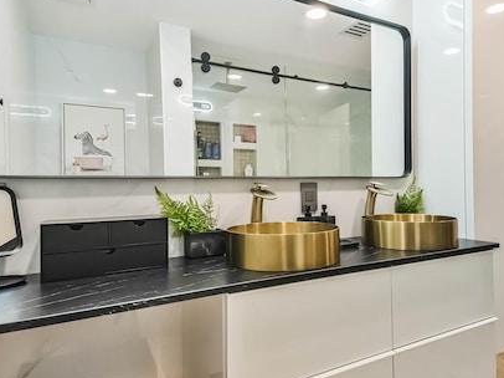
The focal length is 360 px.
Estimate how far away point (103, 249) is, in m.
1.03
